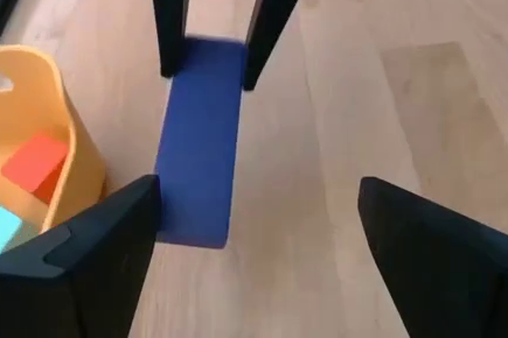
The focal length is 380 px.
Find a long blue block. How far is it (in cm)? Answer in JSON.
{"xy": [195, 163], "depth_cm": 11.7}
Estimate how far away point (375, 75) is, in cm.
23.3
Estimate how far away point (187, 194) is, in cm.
11.2
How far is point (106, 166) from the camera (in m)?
0.23
